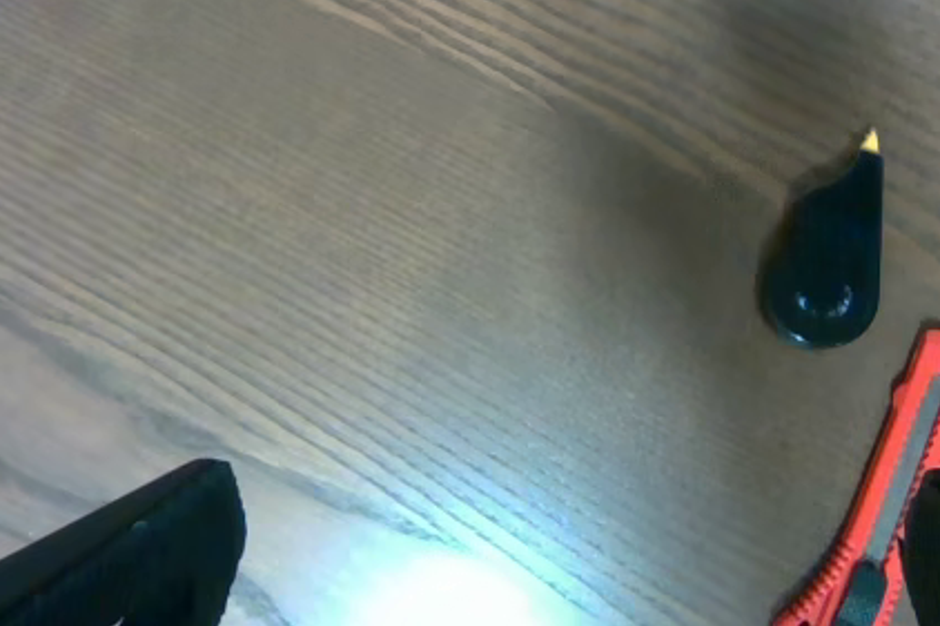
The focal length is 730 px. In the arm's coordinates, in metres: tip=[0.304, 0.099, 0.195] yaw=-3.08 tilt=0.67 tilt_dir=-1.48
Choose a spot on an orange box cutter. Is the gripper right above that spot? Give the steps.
Orange box cutter: pixel (838, 615)
Spot straight below the gripper: (573, 439)
Error right in the image ≈ 0.100 m
Error up in the image ≈ -0.063 m
Image right, in the arm's axes = (cos(yaw), sin(yaw)) = (cos(-3.08), sin(-3.08)) = (-0.998, -0.062)
Image up, in the arm's axes = (-sin(yaw), cos(yaw)) = (0.062, -0.998)
Move = error right * image right + error up * image up = 0.100 * (-0.998, -0.062) + (-0.063) * (0.062, -0.998) = (-0.104, 0.057) m
Goal = tip + move = (0.304, 0.099) + (-0.104, 0.057) = (0.200, 0.156) m
Distance to move = sqrt((-0.104)^2 + 0.057^2) = 0.119 m
Lined up (within 0.02 m)? 0.119 >= 0.02, so no
